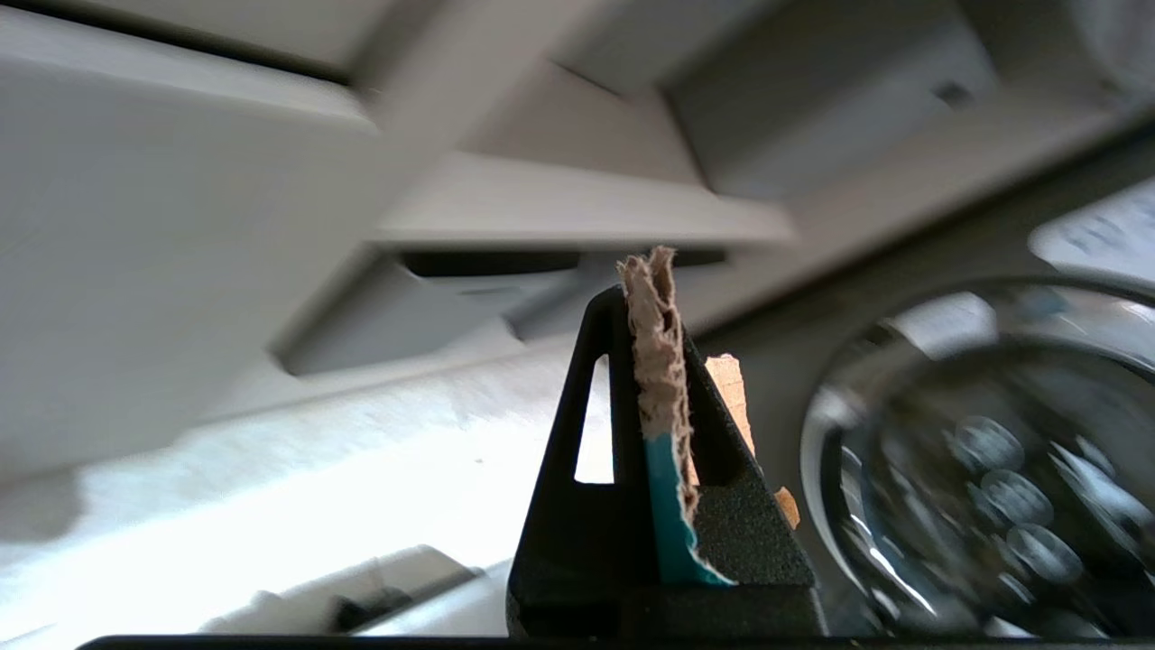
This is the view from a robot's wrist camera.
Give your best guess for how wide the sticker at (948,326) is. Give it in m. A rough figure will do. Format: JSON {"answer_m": 0.07}
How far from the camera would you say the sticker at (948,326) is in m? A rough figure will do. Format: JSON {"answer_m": 0.77}
